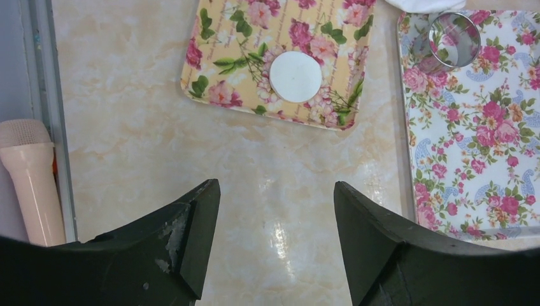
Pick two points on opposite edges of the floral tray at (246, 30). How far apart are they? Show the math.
Actual span ≈ 21.4 cm
Edges: (190, 39), (363, 66)
Apparent span = sqrt((363 - 190)^2 + (66 - 39)^2) = 175 px
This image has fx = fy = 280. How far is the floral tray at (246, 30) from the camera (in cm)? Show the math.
Distance = focal length * actual span / apparent span = 280 * 21.4 / 175 = 34.2 cm
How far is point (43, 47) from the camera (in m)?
0.333
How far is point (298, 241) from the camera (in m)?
0.326
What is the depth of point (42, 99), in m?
0.328
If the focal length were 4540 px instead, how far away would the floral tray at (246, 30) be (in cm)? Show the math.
Distance = focal length * actual span / apparent span = 4540 * 21.4 / 175 = 555.2 cm
